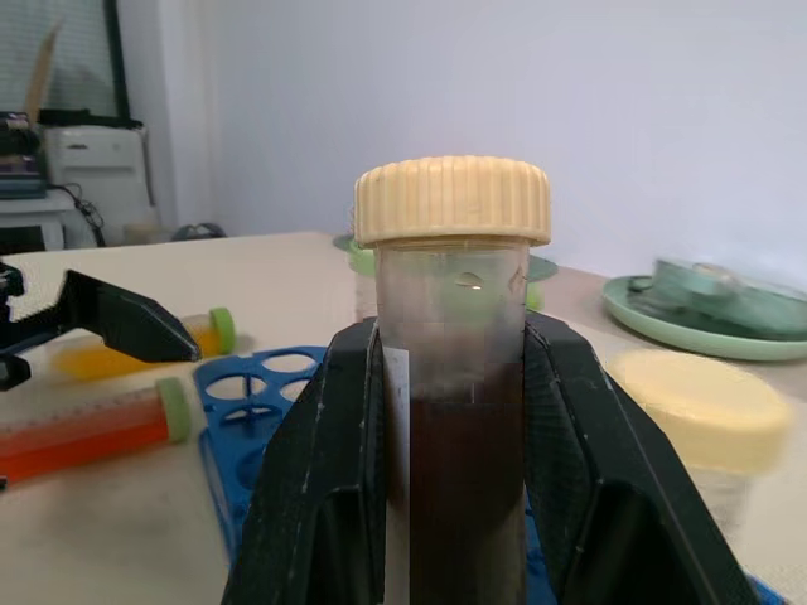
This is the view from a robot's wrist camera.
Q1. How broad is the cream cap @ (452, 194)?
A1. Around 0.011 m.

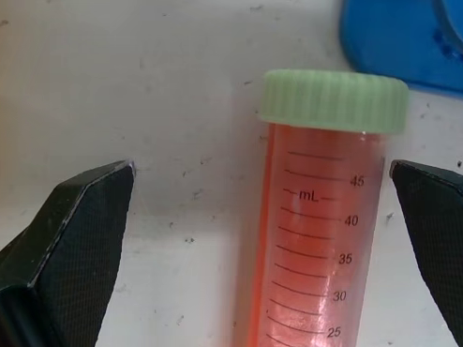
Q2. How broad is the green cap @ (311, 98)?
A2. Around 0.013 m.

